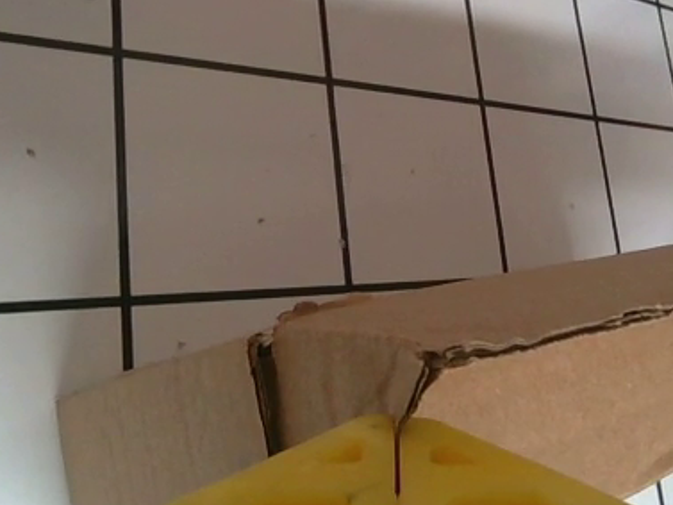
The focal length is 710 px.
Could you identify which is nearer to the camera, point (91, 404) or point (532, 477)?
point (532, 477)

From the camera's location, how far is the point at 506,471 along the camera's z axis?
0.076 meters

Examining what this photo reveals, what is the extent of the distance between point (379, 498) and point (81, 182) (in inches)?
8.99

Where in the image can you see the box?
[652, 372]

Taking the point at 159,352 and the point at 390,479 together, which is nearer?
the point at 390,479

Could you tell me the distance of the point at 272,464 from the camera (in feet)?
0.262

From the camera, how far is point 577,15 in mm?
449

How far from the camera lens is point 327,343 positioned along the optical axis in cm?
11.1

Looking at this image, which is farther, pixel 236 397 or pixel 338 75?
pixel 338 75

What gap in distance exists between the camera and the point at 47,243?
261 mm

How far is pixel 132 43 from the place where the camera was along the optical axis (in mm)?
289

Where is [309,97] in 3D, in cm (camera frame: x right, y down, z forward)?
(-1.2, -7.3, 32.9)

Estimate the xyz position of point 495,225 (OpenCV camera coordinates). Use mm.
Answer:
(86, -15, 379)

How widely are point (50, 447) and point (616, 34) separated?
0.424 meters

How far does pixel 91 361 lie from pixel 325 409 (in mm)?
174

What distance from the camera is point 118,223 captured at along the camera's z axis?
0.275m

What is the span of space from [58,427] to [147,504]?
0.078 m

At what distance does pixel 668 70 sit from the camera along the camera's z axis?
496 millimetres
